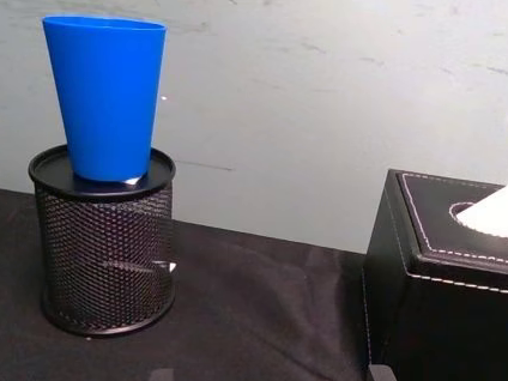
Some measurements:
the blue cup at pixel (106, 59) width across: 0.050 m
